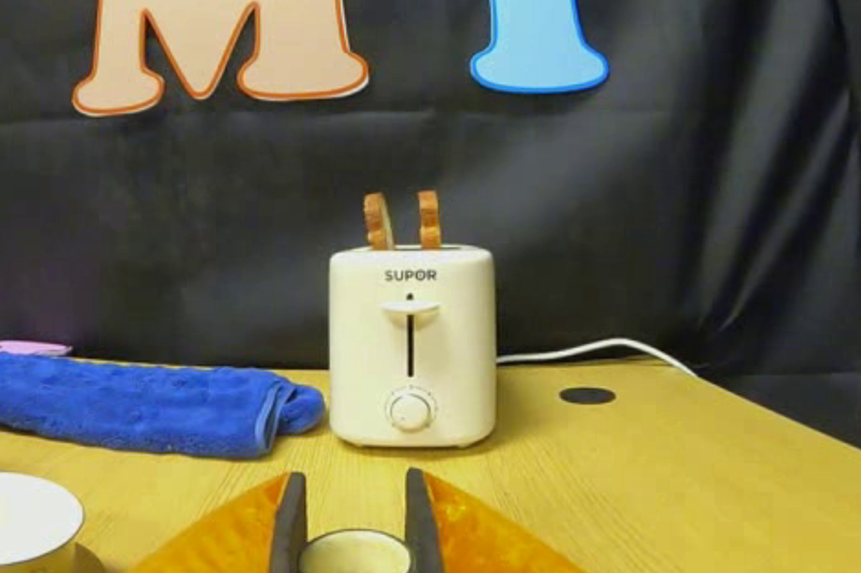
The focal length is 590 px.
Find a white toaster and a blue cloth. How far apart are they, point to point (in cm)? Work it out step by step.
White toaster: at (407, 293), depth ≈ 41.6 cm
Blue cloth: at (147, 409), depth ≈ 45.3 cm
Difference across the image ≈ 24.6 cm
Depth difference = 45.3 - 41.6 = 3.7 cm
Distance = sqrt(difference across the image^2 + depth difference^2) = sqrt(24.6^2 + 3.7^2) = 24.9 cm
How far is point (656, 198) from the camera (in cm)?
61.2
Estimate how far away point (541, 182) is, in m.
0.648
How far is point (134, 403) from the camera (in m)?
0.459
